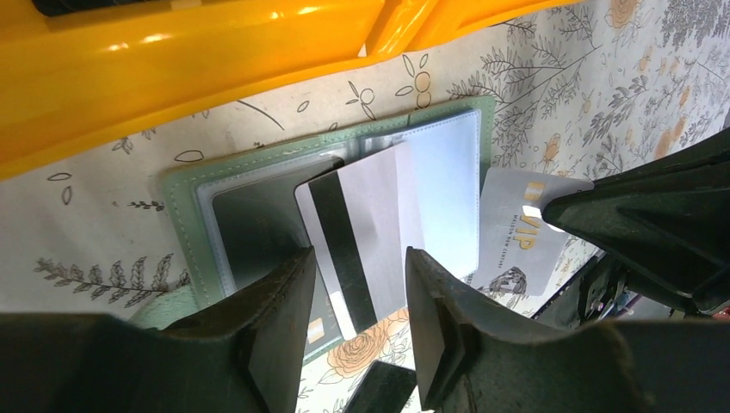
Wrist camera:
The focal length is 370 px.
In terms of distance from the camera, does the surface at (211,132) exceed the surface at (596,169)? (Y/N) N
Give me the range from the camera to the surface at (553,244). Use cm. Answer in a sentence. From the look of it, the surface at (553,244) is 21.5 cm from the camera.
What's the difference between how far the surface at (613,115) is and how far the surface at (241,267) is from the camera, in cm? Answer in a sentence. From the camera, the surface at (613,115) is more distant than the surface at (241,267) by 16.0 cm.
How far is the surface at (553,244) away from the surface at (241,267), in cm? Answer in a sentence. distance from the surface at (553,244) to the surface at (241,267) is roughly 17.3 cm
